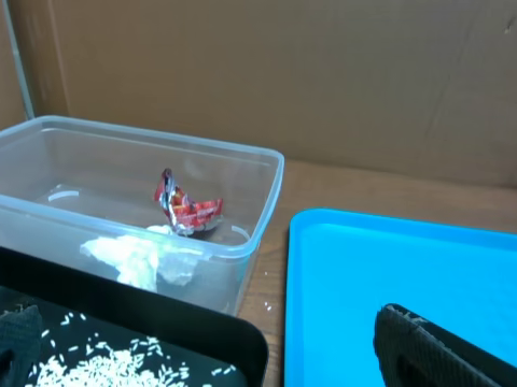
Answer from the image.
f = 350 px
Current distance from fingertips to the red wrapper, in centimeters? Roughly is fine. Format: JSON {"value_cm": 25}
